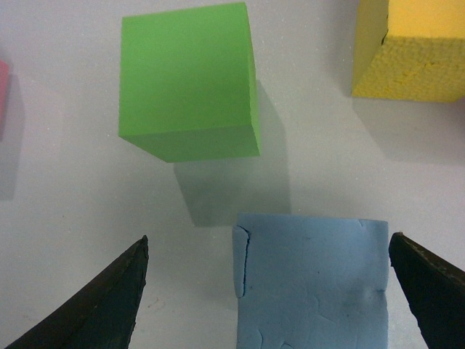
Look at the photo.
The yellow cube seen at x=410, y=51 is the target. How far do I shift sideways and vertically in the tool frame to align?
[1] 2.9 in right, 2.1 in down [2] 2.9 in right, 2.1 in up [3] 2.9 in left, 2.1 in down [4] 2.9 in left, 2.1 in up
2
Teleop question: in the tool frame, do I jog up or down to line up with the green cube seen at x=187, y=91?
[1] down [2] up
2
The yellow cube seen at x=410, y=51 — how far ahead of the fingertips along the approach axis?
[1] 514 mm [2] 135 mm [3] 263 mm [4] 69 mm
4
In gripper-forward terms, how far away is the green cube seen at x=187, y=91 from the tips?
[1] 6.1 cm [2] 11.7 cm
1
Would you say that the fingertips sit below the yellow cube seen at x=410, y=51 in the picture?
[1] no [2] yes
2
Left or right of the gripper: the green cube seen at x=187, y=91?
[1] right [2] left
2
